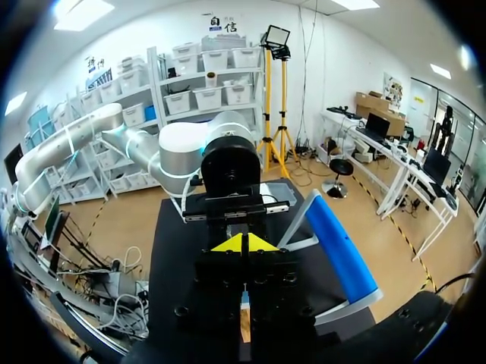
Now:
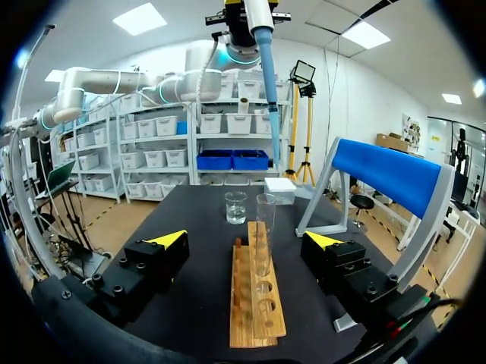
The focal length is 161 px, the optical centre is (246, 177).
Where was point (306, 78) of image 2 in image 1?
[279, 43]
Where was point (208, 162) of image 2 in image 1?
hidden
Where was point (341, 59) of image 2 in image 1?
[319, 18]
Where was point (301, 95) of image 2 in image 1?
[274, 58]
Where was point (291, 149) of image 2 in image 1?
[266, 118]
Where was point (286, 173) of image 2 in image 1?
[263, 141]
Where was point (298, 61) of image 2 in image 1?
[270, 26]
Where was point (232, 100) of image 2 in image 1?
[198, 75]
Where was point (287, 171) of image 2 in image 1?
[264, 139]
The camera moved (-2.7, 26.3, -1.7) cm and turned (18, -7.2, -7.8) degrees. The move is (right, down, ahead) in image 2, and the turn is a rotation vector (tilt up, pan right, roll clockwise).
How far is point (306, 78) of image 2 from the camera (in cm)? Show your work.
Match in image 1: (279, 43)
Lens distortion: too large to triangulate
Estimated depth ≈ 148.7 cm
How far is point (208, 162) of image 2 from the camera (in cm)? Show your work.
Match in image 1: hidden, so can't triangulate
Estimated depth ≈ 179.6 cm
